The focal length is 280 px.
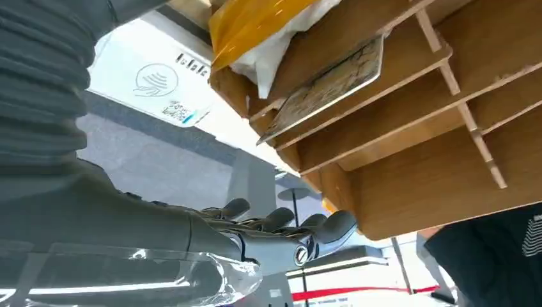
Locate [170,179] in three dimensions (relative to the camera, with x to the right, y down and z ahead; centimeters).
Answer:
(-75.1, 17.8, 205.3)

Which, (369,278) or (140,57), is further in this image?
(369,278)

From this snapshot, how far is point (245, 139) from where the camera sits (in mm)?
327

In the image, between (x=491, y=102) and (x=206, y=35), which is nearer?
(x=491, y=102)

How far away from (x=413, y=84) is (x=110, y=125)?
62.75 inches

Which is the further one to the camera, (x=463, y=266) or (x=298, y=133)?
(x=463, y=266)

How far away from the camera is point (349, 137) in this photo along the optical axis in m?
0.169

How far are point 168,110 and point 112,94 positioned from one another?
41mm

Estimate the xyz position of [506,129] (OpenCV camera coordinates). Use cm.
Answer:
(15.0, -1.7, 17.4)

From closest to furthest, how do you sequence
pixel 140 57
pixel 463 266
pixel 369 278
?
pixel 140 57 < pixel 463 266 < pixel 369 278

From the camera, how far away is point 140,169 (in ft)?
6.172

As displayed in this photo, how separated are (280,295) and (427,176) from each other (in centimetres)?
112.0

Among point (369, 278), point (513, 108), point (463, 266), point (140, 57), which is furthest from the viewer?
point (369, 278)

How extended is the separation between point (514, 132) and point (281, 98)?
0.149m

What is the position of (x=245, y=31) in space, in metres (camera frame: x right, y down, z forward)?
(-0.013, -0.062, 0.139)

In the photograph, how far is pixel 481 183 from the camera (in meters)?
0.175

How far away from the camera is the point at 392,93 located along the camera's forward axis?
0.518 ft

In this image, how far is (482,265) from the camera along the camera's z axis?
633 mm

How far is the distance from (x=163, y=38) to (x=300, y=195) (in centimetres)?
250.7

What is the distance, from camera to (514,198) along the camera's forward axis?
162 mm

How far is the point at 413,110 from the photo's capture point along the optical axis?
0.478 feet

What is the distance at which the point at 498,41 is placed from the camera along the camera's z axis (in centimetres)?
12.7

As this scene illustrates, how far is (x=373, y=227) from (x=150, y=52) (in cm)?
20.1
